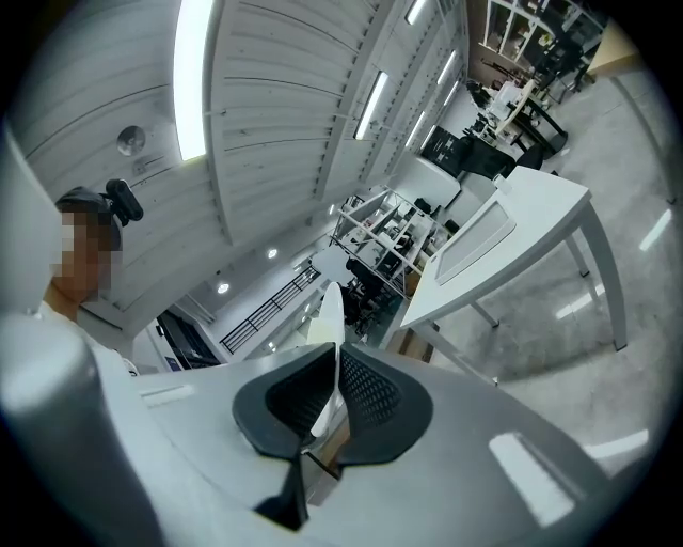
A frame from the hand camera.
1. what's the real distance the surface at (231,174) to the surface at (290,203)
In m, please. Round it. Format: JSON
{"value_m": 1.0}
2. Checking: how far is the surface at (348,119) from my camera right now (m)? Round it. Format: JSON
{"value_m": 1.5}
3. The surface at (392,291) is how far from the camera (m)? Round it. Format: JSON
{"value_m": 2.2}
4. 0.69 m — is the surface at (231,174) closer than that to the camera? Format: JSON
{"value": false}
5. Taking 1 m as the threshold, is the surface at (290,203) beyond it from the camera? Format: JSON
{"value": true}
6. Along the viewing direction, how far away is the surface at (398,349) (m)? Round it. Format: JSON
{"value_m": 1.3}
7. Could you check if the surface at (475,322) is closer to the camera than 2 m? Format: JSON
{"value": true}
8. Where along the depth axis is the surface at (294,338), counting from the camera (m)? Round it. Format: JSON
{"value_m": 6.7}
